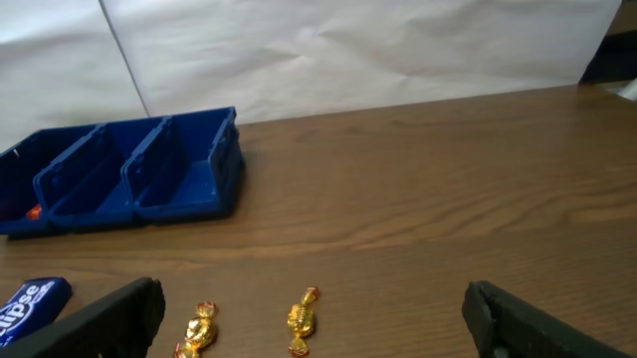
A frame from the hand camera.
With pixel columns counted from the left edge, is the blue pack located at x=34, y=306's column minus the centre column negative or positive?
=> Negative.
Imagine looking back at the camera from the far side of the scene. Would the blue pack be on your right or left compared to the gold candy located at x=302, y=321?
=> Right.
